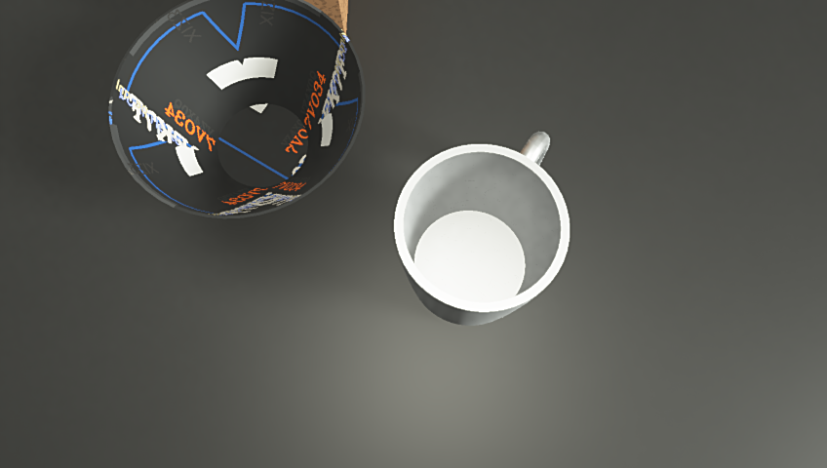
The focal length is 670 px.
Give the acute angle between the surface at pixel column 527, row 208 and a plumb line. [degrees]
4°

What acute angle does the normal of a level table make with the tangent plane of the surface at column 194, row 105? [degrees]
35°

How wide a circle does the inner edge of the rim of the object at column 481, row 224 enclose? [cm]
7.4 cm

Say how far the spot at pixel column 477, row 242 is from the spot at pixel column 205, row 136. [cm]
17.7 cm

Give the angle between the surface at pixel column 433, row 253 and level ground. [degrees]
0°

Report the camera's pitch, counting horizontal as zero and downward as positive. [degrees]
74°

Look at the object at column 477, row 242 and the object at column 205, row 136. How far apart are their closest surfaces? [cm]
3.8 cm

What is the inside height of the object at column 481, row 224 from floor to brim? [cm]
7.5 cm

